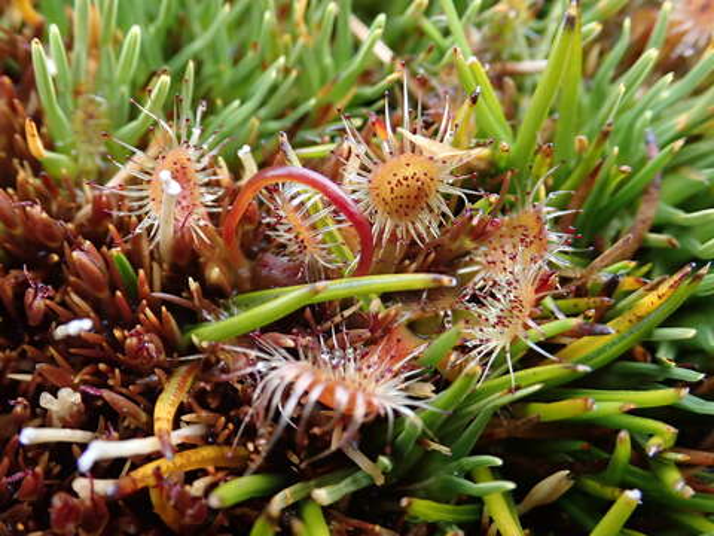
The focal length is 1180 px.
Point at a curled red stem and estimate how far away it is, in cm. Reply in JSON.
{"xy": [316, 185], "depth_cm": 8.8}
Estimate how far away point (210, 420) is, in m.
0.090
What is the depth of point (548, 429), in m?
0.095
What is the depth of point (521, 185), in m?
0.103
